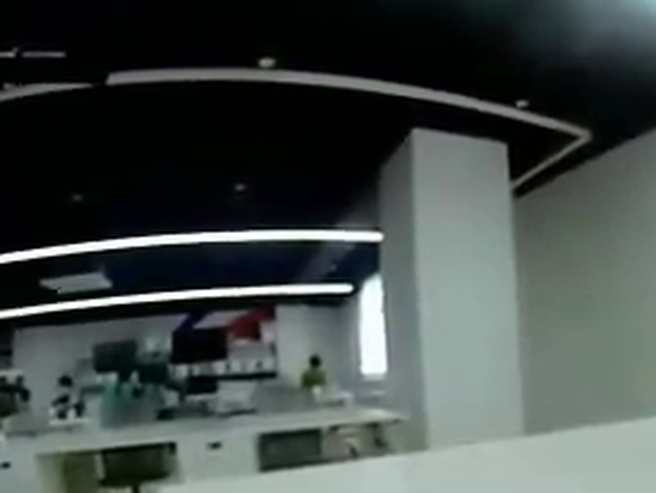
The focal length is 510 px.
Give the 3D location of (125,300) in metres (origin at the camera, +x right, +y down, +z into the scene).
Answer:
(-2.519, 0.474, 5.908)

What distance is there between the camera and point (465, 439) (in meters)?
2.929

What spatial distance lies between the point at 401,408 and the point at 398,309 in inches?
26.33

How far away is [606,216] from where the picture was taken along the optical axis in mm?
3323

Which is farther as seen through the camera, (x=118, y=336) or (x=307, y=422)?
(x=118, y=336)

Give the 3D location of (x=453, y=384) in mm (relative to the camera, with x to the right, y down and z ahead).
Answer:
(781, 860, 3014)

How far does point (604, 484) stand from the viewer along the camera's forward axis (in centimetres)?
64.5

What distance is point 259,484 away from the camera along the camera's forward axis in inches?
37.50

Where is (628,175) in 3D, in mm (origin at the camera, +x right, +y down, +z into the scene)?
(2022, -604, 3114)

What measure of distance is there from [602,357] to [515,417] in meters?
0.838

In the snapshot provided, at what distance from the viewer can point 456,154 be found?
3453 mm

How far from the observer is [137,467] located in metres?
2.975

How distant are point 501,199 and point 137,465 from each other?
9.980 feet

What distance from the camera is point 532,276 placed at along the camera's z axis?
4247 millimetres

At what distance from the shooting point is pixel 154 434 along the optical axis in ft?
8.385

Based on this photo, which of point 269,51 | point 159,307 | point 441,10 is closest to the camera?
point 441,10

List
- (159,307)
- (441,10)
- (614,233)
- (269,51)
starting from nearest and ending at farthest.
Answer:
(441,10) → (269,51) → (614,233) → (159,307)

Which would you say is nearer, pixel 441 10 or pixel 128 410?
pixel 441 10

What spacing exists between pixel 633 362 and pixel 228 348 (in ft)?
13.740

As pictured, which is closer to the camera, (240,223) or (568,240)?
(568,240)

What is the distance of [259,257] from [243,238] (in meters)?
0.670

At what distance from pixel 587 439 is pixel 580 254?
2871 millimetres

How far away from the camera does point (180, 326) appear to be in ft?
18.445
